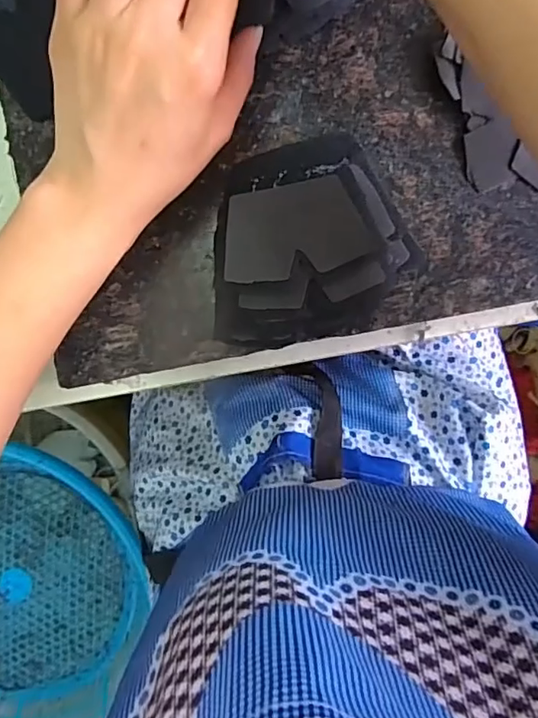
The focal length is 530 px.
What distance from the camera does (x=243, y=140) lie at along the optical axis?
0.327m

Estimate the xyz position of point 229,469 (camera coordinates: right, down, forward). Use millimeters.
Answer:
(-31, 83, 427)

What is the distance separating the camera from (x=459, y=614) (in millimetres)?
246

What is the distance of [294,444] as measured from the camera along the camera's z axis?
40.5 centimetres

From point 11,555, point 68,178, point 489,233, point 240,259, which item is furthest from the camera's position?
point 11,555

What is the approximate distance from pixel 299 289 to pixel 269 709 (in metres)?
0.193

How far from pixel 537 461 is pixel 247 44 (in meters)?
0.882

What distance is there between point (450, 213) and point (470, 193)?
0.69 inches

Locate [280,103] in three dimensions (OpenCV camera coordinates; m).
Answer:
(0.008, -0.165, 0.323)

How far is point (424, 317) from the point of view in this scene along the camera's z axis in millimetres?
345

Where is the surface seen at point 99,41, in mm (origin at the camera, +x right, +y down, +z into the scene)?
(-71, -134, 207)

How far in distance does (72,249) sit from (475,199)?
24.8 cm

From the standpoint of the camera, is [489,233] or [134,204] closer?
[134,204]

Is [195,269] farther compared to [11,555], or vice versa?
[11,555]

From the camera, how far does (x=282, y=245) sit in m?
0.300

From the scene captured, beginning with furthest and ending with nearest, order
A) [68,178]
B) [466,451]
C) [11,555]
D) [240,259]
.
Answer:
1. [11,555]
2. [466,451]
3. [240,259]
4. [68,178]

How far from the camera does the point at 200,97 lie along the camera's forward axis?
0.730 ft

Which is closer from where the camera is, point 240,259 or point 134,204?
point 134,204

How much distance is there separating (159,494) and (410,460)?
0.211 meters

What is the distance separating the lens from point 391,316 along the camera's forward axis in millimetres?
346

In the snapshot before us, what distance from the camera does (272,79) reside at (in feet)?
1.051

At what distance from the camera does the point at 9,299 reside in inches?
9.43

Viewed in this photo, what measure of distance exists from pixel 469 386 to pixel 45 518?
2.329ft
